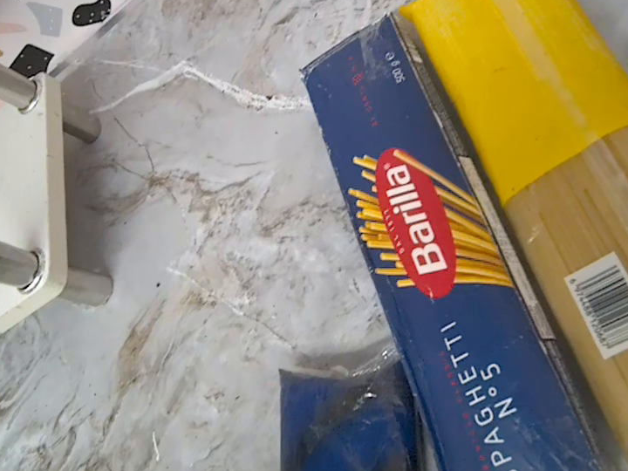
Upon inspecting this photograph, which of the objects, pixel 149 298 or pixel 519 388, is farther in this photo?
pixel 149 298

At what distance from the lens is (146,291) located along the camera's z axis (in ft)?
1.499

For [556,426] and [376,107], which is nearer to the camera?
[556,426]

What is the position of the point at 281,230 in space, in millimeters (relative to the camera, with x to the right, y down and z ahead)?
(-22, -4, 402)

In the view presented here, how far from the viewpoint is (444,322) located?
28.1 cm

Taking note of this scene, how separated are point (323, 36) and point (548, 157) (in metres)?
0.208

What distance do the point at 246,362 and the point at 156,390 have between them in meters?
0.081

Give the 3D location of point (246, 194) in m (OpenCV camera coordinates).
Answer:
(-0.049, -0.029, 0.428)

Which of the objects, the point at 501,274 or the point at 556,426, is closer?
the point at 556,426

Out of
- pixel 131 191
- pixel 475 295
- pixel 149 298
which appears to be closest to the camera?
pixel 475 295

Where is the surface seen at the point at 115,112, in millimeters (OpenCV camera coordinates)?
(-185, -109, 549)

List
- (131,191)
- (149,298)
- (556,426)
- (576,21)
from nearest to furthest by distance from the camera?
1. (556,426)
2. (576,21)
3. (149,298)
4. (131,191)

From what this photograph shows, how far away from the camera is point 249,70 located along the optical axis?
1.517 feet

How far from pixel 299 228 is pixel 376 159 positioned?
0.290 ft

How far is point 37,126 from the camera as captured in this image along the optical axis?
487 millimetres

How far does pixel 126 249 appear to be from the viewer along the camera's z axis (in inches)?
19.05

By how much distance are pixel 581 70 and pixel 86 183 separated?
0.427 m

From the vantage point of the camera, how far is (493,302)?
271 mm

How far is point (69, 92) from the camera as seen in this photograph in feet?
1.981

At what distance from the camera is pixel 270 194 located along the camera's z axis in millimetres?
416

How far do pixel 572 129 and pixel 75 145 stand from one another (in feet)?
1.510

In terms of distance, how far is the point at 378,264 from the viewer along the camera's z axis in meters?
0.318

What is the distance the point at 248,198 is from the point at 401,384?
17.9 cm
